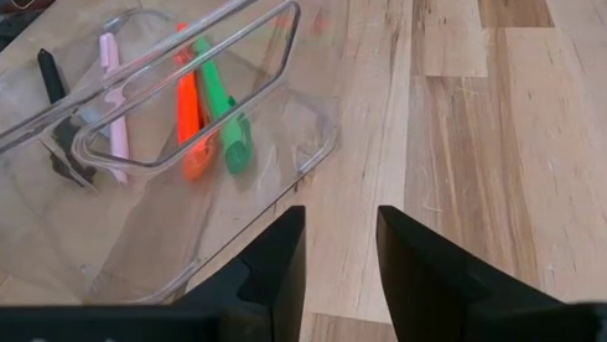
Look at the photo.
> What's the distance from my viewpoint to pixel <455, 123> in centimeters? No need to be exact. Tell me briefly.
Pixel <455, 123> lies at roughly 21 centimeters from the camera.
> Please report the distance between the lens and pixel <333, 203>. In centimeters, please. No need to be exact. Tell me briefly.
The scene depth at pixel <333, 203> is 19 centimeters.
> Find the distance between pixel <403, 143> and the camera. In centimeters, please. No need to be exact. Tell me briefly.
The image puts pixel <403, 143> at a depth of 21 centimeters.
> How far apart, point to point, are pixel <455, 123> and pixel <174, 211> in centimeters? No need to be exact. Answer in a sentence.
A straight line from pixel <455, 123> to pixel <174, 211> would be 15 centimeters long.
